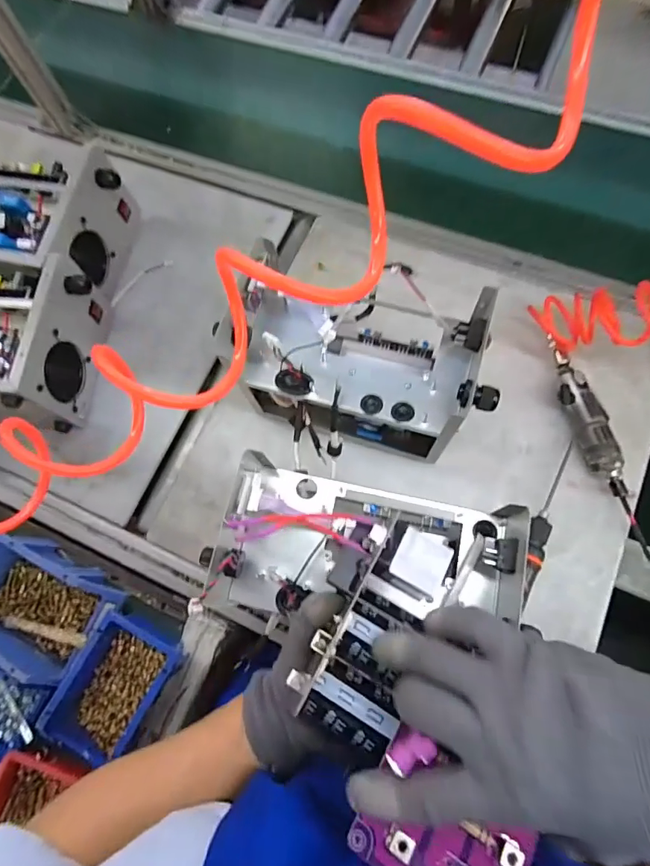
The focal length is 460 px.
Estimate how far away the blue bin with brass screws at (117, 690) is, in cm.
53.8
